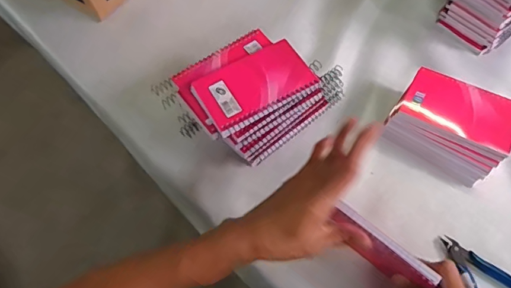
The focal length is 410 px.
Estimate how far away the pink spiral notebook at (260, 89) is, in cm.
48.4
